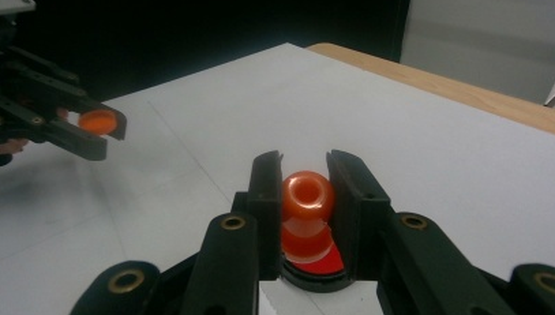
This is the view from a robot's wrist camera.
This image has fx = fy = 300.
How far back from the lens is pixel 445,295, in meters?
around 0.049 meters
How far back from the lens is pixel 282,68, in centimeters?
around 48.5 centimeters
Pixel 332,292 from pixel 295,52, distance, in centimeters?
around 44.5 centimeters
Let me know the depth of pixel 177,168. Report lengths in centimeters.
around 30.9 centimeters
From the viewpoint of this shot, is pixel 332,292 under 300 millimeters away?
yes
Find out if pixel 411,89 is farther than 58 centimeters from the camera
no
